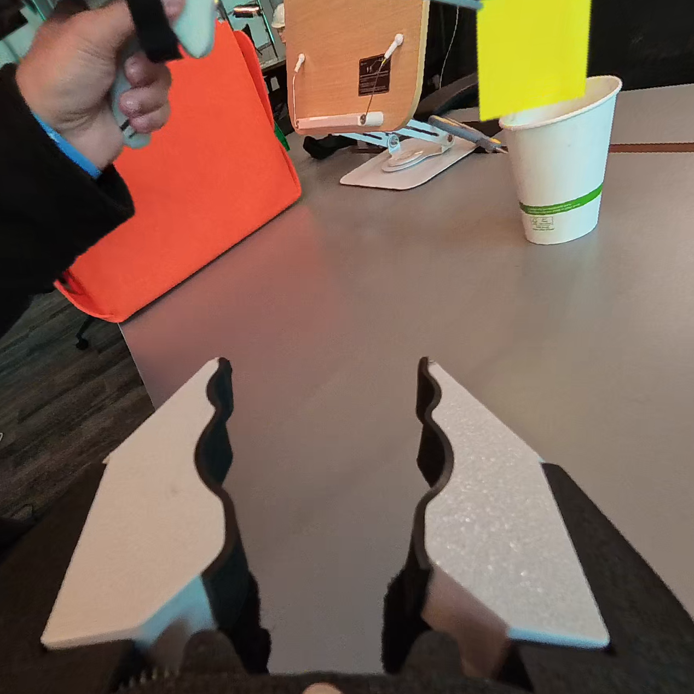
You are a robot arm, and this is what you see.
Q1. Where along the depth axis is the point at (x=325, y=314), counting from the camera, in cm?
A1. 49.7 centimetres

Q2. How far is it from the point at (x=415, y=132) over to the point at (x=56, y=360), in cm?
A2. 284.7 centimetres

Q3. The point at (x=409, y=688) is how far from the point at (x=325, y=314), in cm?
A3. 45.6 centimetres

Q4. What's the distance to the point at (x=645, y=339) from the camera position, in cm?
A4. 31.0 centimetres

Q5. For this image, determine the depth of the point at (x=415, y=132). I need it in cm.
A5. 70.5 centimetres

